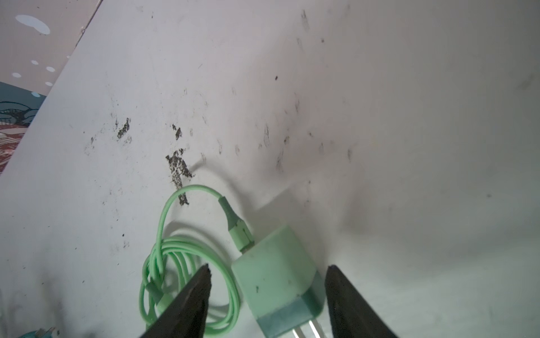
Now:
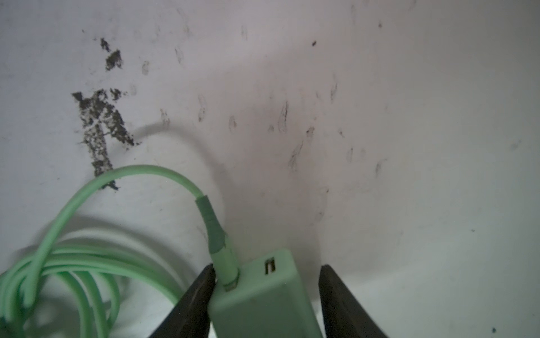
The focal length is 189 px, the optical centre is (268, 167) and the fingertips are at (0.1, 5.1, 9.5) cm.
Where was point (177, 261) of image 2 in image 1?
[222, 246]
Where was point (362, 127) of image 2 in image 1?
[327, 123]
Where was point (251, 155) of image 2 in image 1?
[251, 167]
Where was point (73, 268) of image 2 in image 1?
[174, 249]
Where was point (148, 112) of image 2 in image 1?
[195, 156]
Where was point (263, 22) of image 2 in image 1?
[243, 79]
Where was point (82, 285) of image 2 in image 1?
[180, 262]
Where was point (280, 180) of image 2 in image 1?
[273, 181]
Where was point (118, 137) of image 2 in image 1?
[185, 174]
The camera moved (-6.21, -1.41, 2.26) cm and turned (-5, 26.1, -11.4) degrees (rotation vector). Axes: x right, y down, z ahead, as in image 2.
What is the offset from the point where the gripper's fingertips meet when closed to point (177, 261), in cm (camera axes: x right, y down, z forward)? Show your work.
Match in image 1: (222, 246)
Lens distortion: small
Without the rotation = (222, 246) rotated by (5, -26.1, 11.4) degrees = (96, 223)
Parallax in x = 96 − 177 = -81 px
Pixels from centre = 96 − 268 = -172 px
Depth = (focal length × move right − pixels from centre × move ahead) ÷ parallax = (189 × (-6.21) − (-172) × 2.26) ÷ (-81) = (-1173.69 − (-388.72)) ÷ (-81) = -784.97 ÷ (-81) = 9.7 cm
Right of the camera ≈ -4.6 cm
Down from the camera ≈ 4.5 cm
From the fingertips = (right, down, depth) − fingertips = (-4.6, 4.5, 9.7) − (0.1, 5.1, 9.5) = (-4.7, -0.6, 0.2) cm
Between the fingers? maybe
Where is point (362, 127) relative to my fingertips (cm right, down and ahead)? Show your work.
Match in image 1: (327, 123)
Lens distortion: small
Without the rotation = (327, 123) rotated by (5, -26.1, 11.4) degrees = (249, 111)
Parallax in x = 249 − 362 = -113 px
Pixels from centre = 249 − 268 = -19 px
Depth = (focal length × move right − pixels from centre × move ahead) ÷ parallax = (189 × (-6.21) − (-19) × 2.26) ÷ (-113) = (-1173.69 − (-42.94)) ÷ (-113) = -1130.75 ÷ (-113) = 10.0 cm
Right of the camera = (x − centre x) × depth ÷ focal length = (362 − 268) × 10.0 ÷ 189 = 5.0 cm
Down from the camera = (y − centre y) × depth ÷ focal length = (127 − 167) × 10.0 ÷ 189 = -2.1 cm
From the fingertips = (right, down, depth) − fingertips = (5.0, -2.1, 10.0) − (0.1, 5.1, 9.5) = (4.9, -7.2, 0.5) cm
Between the fingers? no
